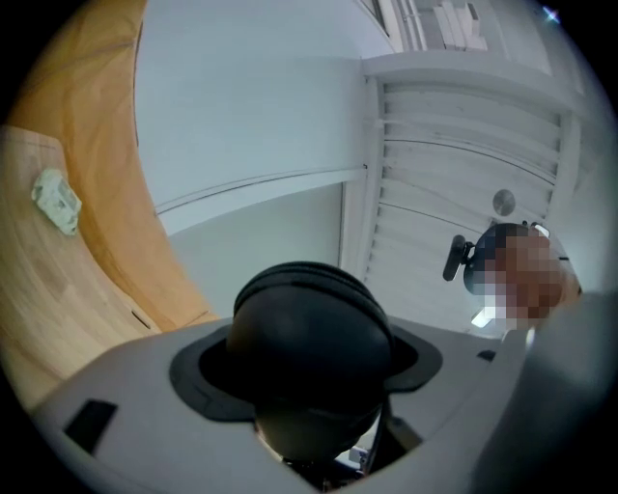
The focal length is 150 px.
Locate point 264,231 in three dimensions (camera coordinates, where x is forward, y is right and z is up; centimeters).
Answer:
(98.0, -31.1, 9.7)

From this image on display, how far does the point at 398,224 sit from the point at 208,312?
1976 millimetres

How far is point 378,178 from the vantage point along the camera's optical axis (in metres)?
1.43

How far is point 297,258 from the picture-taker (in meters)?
1.37

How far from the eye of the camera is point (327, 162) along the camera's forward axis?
3.212 ft

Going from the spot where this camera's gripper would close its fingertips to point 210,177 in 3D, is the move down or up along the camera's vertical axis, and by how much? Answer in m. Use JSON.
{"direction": "up", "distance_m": 0.337}

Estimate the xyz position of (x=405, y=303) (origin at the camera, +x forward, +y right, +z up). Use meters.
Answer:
(1.947, 1.500, -0.917)

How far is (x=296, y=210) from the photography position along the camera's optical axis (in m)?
1.14

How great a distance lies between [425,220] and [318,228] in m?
1.20

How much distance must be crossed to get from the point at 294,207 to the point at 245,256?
0.51 metres

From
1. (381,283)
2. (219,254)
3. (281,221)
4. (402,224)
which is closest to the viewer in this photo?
(219,254)

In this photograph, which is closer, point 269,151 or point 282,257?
point 269,151

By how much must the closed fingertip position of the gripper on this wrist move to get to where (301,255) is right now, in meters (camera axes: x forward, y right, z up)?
(1.298, -0.079, -0.046)

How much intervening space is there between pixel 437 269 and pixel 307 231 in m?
1.63

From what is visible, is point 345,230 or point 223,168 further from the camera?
point 345,230

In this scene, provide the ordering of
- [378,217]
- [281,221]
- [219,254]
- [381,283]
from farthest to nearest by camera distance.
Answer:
1. [381,283]
2. [378,217]
3. [281,221]
4. [219,254]

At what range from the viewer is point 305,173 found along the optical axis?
34.48 inches

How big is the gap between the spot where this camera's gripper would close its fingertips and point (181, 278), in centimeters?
67.9

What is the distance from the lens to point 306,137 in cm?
77.0

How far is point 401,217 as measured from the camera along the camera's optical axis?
5.044ft

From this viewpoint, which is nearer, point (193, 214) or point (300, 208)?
point (193, 214)

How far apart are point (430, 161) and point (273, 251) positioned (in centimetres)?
170.1

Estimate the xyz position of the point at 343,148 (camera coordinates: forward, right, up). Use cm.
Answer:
(103.8, 27.7, 78.8)

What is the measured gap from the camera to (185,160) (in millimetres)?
408

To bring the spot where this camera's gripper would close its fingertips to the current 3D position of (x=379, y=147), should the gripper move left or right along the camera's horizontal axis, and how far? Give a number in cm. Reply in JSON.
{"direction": "right", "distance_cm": 69.7}

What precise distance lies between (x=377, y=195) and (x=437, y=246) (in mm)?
922

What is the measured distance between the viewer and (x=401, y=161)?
4.144 feet
